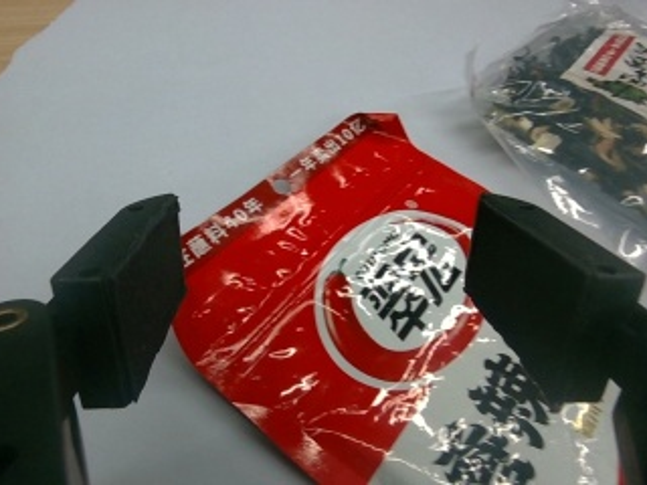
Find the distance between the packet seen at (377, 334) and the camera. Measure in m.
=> Seen from the camera, the packet seen at (377, 334) lies at a depth of 0.163 m.
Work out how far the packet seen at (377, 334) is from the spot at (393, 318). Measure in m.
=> The real-world distance between the packet seen at (377, 334) and the spot at (393, 318) is approximately 0.010 m.
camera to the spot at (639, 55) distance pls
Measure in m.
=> From where the picture was taken, the spot at (639, 55) is about 0.303 m away.
